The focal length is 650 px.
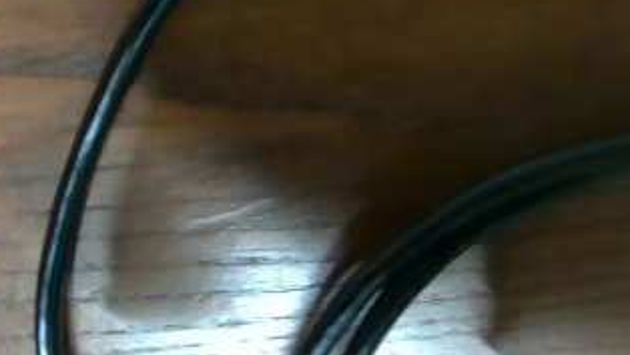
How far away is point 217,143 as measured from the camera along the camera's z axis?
0.332 feet

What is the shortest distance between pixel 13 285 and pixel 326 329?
5.6 centimetres

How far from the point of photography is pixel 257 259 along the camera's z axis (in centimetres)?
10.6

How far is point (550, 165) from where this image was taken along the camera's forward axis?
0.324ft

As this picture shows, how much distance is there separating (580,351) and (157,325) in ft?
0.228

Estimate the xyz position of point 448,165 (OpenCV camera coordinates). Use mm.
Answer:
(20, -2, 100)

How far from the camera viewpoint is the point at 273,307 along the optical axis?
10.8 centimetres

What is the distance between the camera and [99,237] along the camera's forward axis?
10.7 centimetres

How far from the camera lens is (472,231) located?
0.335 ft

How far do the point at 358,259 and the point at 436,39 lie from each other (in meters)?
0.036

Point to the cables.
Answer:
[67, 245]

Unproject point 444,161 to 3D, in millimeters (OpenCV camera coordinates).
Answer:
(19, -2, 100)

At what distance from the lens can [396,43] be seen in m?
0.096

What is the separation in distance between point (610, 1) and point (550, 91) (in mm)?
14

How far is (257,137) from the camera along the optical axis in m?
0.101
